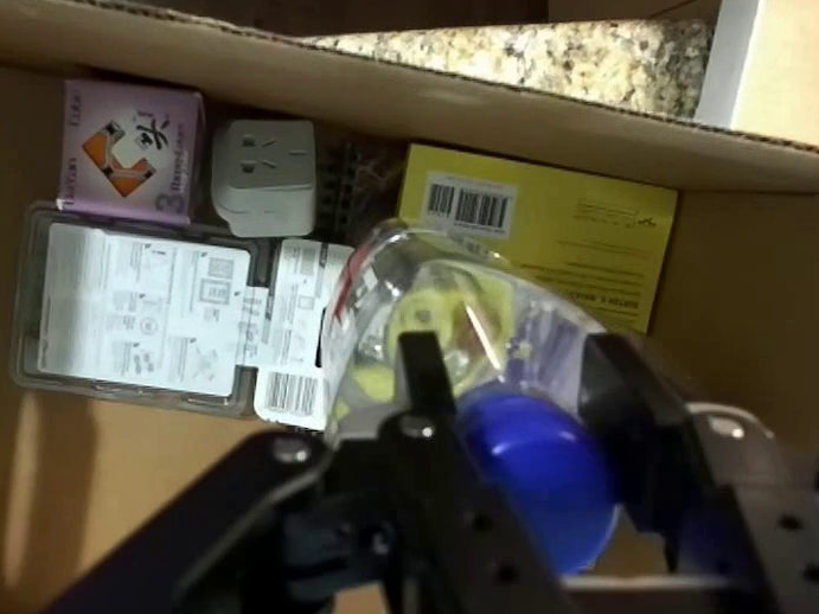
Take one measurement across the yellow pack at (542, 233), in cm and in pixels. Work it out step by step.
Physical span ≈ 13.9 cm
Endpoints: (399, 199), (662, 263)
Apparent span = √((662 − 399)² + (263 − 199)²) = 271 px
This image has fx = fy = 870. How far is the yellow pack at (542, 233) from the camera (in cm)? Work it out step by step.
Depth = focal length × physical span ÷ apparent span = 870 × 13.9 ÷ 271 = 44.6 cm
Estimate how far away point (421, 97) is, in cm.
27.0
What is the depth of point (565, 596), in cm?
8.4
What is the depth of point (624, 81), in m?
0.48
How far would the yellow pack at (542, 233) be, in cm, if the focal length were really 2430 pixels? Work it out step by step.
Depth = focal length × physical span ÷ apparent span = 2430 × 13.9 ÷ 271 = 124.6 cm
